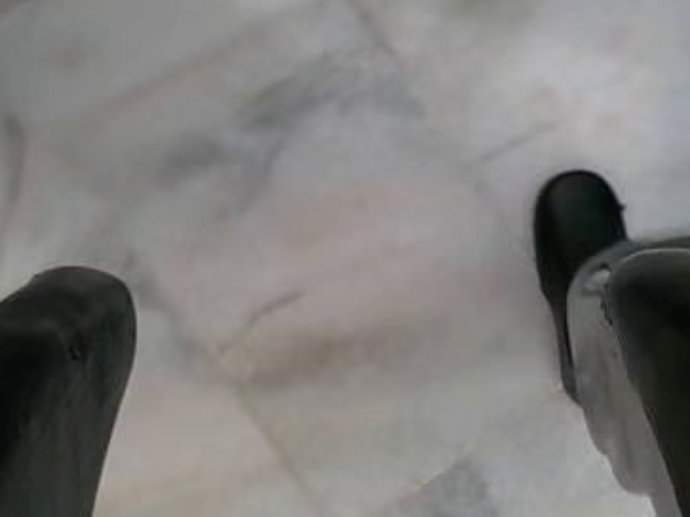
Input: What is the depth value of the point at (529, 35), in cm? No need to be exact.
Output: 62
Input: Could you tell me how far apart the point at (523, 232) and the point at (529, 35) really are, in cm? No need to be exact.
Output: 16
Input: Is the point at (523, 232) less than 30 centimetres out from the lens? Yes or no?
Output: no
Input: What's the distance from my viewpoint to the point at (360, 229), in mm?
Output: 653
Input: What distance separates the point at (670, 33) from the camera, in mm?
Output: 607
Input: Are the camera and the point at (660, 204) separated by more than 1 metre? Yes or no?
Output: no
